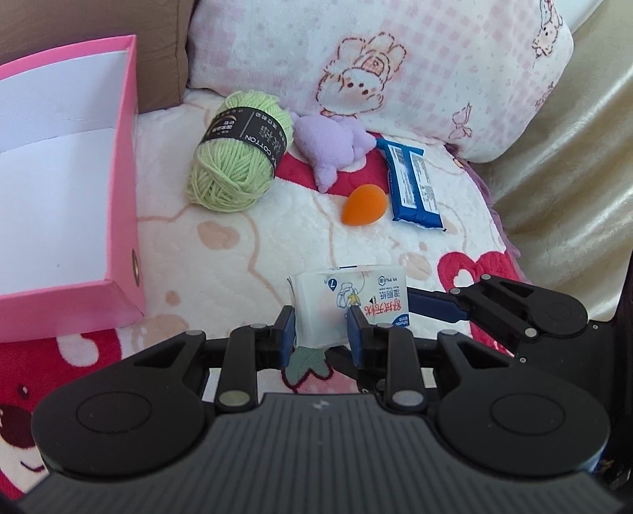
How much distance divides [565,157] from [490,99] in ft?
1.184

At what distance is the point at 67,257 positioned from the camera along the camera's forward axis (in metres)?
0.175

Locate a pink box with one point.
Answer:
[123,190]

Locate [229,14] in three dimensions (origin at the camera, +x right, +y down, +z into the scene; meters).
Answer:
(-0.088, -0.228, 0.217)

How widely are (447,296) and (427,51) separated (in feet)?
1.030

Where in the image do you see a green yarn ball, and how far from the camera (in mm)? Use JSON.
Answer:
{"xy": [237, 150], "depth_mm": 209}

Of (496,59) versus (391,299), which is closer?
(391,299)

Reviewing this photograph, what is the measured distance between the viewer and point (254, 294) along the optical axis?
236mm

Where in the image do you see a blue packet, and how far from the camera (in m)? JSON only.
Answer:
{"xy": [414, 186], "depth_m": 0.352}

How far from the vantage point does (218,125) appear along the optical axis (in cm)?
22.1

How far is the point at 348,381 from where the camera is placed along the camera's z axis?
9.08 inches

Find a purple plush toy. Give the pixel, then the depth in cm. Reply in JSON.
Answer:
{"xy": [328, 142], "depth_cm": 30.4}

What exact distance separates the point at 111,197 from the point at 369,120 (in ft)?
1.149

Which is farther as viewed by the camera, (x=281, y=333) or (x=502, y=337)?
(x=502, y=337)

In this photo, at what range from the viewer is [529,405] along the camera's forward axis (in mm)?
47

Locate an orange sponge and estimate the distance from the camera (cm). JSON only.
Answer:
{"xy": [364, 206], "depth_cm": 29.4}

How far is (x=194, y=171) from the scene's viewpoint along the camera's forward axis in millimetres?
214

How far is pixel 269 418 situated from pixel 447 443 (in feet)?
0.120

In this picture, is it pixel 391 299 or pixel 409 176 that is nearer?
pixel 391 299

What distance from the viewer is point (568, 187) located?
0.546 metres

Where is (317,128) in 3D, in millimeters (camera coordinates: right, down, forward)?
(-2, -125, 305)

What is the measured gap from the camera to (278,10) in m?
0.222
